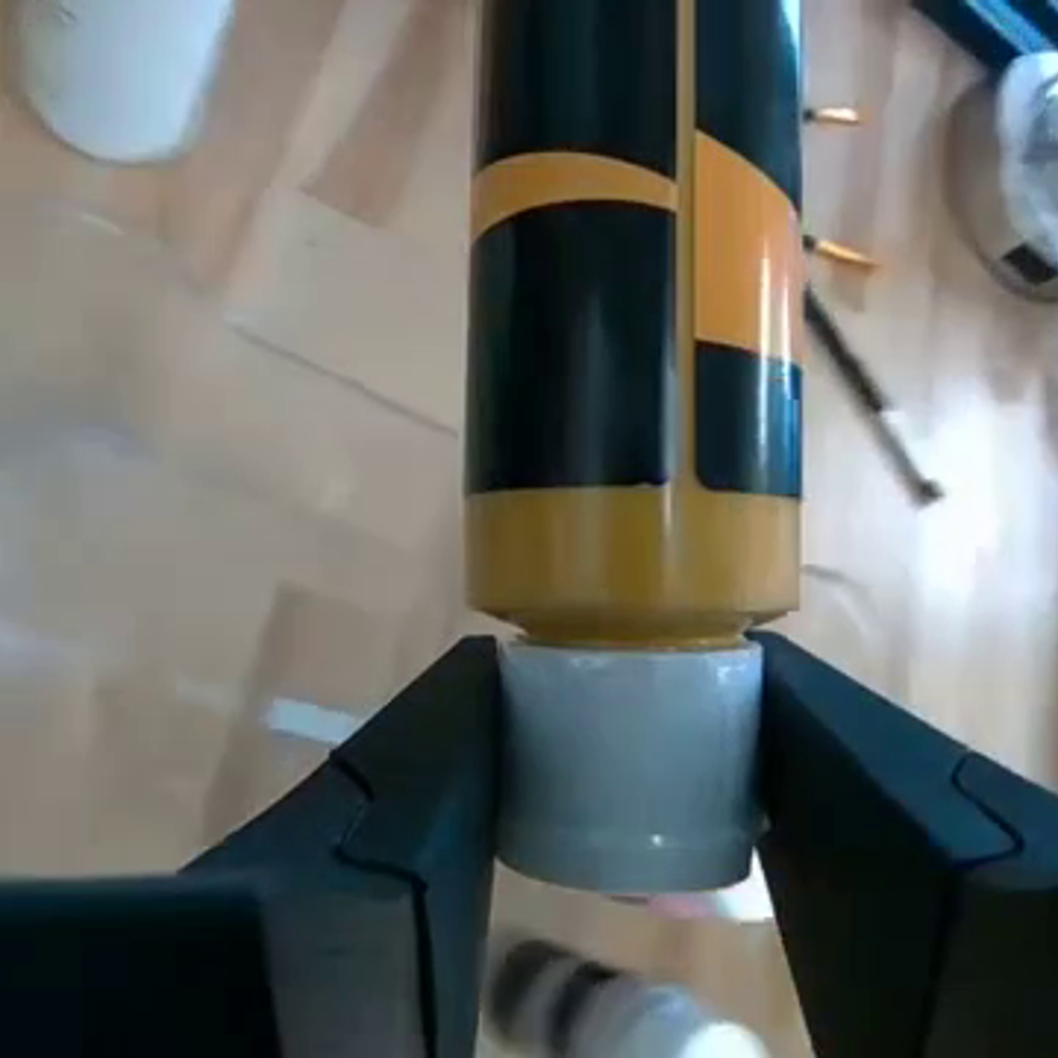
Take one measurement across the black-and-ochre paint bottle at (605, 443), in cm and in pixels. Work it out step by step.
Actual size ≈ 3.3 cm
Edges: (465, 442), (800, 446)
Size in pixels = sqrt((800 - 465)^2 + (446 - 442)^2) = 335 px
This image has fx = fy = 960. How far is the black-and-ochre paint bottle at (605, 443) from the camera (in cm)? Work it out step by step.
Depth = focal length * actual size / size in pixels = 960 * 3.3 / 335 = 9.5 cm
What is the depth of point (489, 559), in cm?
9.2
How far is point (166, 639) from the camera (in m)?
0.275
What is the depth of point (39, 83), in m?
0.269
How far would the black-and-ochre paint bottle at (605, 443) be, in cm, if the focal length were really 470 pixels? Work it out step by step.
Depth = focal length * actual size / size in pixels = 470 * 3.3 / 335 = 4.6 cm
